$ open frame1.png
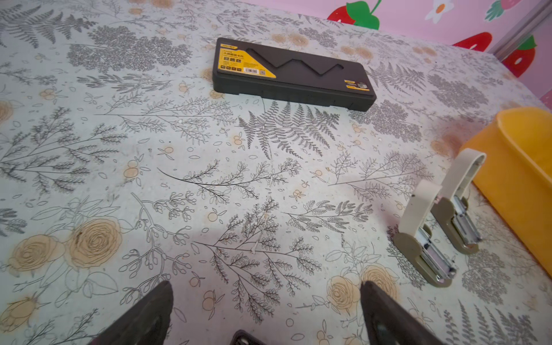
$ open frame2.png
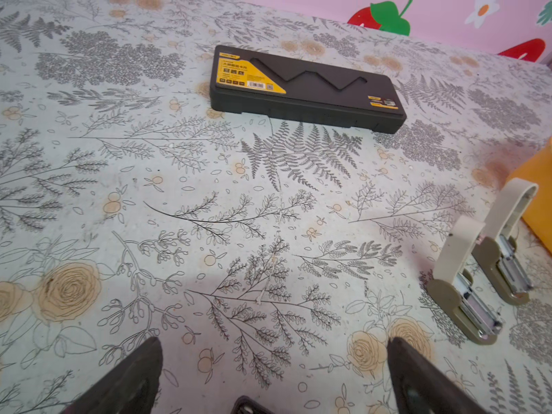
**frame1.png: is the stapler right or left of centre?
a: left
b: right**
b

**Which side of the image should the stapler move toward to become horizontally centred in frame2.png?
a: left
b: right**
a

